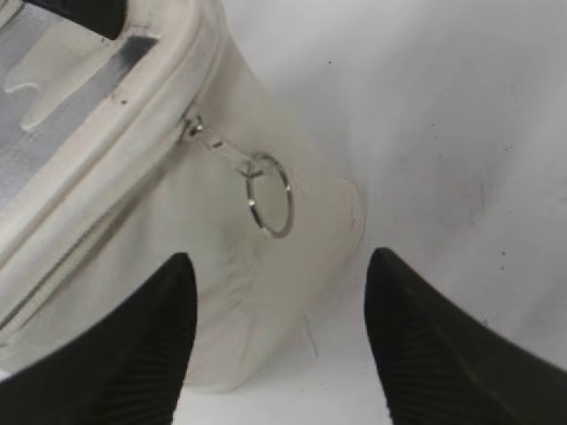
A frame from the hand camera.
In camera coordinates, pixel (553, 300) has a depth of 172 mm.
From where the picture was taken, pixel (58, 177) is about 110 mm away.
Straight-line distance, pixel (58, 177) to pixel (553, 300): 180 mm.
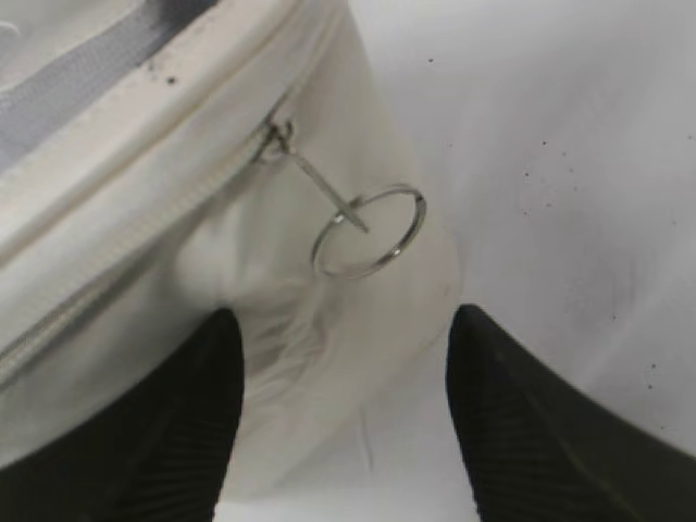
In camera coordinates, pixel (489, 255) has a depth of 206 mm.
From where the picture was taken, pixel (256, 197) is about 98 mm away.
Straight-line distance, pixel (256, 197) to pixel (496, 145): 154 mm.
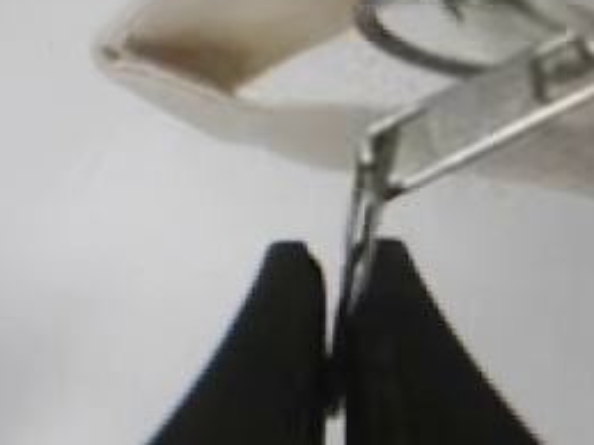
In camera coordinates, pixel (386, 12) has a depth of 221 mm.
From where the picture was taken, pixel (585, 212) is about 194 mm away.
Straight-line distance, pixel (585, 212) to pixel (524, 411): 36 mm.
